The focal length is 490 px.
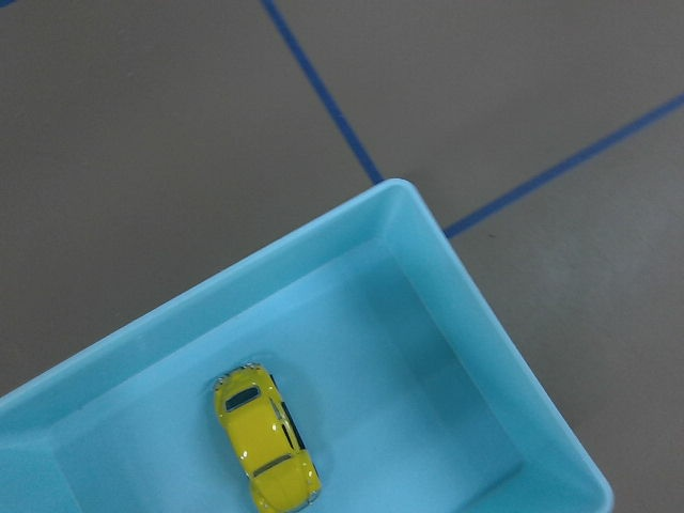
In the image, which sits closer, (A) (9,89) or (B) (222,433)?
(B) (222,433)

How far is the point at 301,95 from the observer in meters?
0.45

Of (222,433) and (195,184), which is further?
(195,184)

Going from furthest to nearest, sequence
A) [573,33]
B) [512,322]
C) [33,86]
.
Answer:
[573,33] > [33,86] > [512,322]

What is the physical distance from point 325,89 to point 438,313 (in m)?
0.23

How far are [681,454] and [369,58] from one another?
0.43 metres

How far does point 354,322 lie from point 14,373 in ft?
0.88

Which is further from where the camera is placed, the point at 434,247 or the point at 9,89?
the point at 9,89

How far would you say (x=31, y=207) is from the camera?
414 mm

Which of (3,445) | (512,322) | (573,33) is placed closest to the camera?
(3,445)

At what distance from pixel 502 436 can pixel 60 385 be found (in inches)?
12.38

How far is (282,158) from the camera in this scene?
0.43 meters

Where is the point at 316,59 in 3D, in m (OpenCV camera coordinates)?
(-0.023, -0.181, 0.455)

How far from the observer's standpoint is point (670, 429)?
0.40 meters

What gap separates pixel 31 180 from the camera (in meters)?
0.42

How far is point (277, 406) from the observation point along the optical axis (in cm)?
34.9

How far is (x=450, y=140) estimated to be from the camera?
444 mm

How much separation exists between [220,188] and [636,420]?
0.39 metres

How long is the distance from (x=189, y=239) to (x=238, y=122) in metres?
0.11

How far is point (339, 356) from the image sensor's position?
0.39 metres

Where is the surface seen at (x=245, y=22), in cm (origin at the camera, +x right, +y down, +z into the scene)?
(-9.1, -21.7, 46.0)

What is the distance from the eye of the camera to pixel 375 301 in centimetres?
40.0

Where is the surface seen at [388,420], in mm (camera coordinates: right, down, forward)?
(36, 128, 382)
